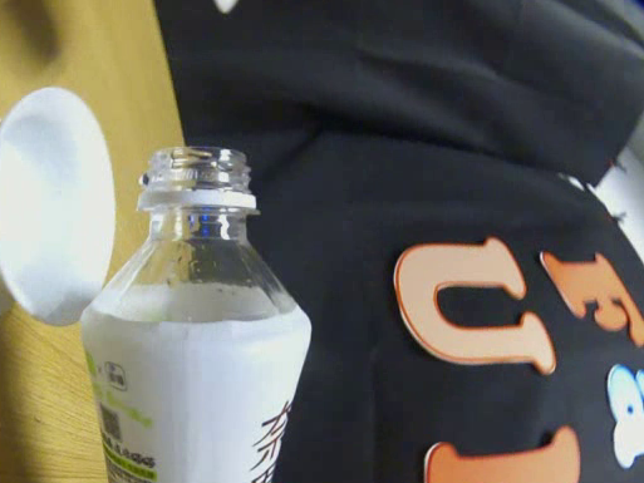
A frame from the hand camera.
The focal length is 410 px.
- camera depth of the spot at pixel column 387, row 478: 17.6 inches
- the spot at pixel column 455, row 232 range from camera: 31.8 inches
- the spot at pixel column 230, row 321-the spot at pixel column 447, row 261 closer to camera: the spot at pixel column 230, row 321
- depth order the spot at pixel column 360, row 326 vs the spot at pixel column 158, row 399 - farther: the spot at pixel column 360, row 326
